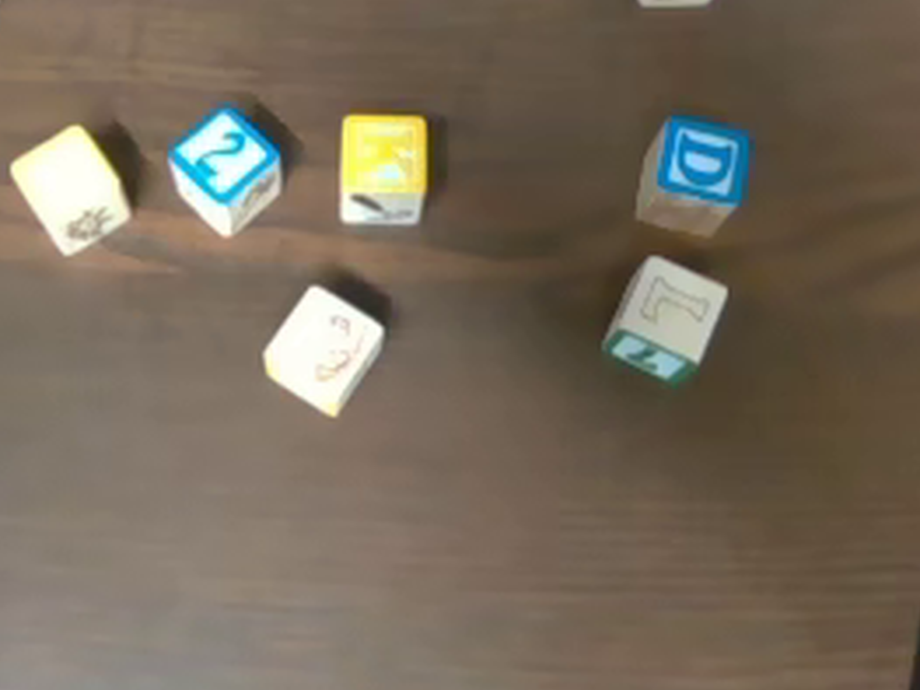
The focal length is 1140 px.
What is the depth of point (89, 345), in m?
0.418
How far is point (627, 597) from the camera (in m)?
0.392
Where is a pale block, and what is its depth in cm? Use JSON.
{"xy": [68, 180], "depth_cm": 40.4}
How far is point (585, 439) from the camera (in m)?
0.409
